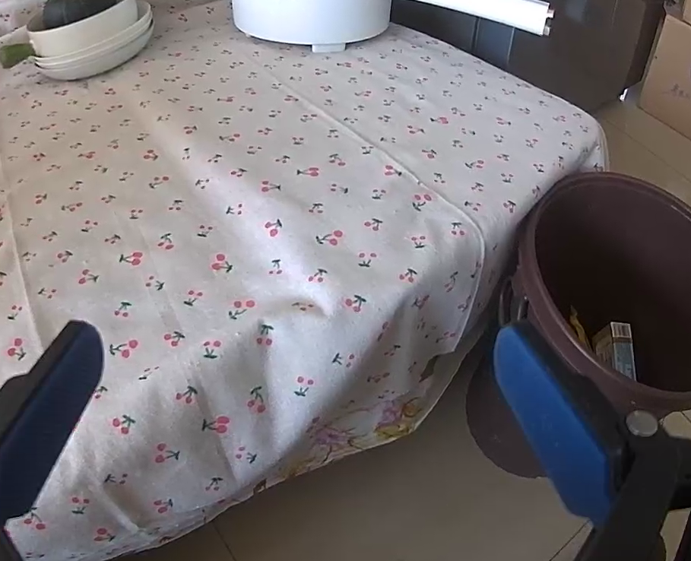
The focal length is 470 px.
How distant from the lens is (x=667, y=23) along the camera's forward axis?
2.880 feet

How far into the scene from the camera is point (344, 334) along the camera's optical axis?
0.28 m

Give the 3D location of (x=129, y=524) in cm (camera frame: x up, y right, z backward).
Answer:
(-15.5, -12.3, -23.5)

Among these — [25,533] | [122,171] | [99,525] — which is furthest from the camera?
[122,171]

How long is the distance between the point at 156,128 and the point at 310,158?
0.16 meters

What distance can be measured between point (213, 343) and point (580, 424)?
21.5cm

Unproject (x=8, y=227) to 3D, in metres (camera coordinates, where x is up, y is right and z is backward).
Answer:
(0.032, -0.274, -0.310)

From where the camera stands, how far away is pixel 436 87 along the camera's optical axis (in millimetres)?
470

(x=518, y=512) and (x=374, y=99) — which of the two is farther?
(x=518, y=512)

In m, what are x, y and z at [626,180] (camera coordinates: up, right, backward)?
(0.091, 0.302, -0.424)

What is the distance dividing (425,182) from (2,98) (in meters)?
0.51

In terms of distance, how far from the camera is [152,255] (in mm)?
308

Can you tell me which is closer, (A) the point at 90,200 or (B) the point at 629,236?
(A) the point at 90,200

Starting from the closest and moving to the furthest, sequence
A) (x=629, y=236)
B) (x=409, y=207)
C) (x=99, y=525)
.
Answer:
(x=99, y=525), (x=409, y=207), (x=629, y=236)

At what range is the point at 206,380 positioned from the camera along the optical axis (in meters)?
0.25

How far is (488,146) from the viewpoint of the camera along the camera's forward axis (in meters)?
0.40

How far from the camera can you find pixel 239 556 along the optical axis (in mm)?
449

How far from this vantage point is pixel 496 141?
1.328ft

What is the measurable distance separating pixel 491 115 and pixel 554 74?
0.44 meters

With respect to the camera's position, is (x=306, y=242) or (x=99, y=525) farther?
(x=306, y=242)

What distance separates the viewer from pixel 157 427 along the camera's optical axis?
0.764ft

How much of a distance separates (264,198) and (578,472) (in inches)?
11.66

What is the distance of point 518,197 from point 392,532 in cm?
38.4
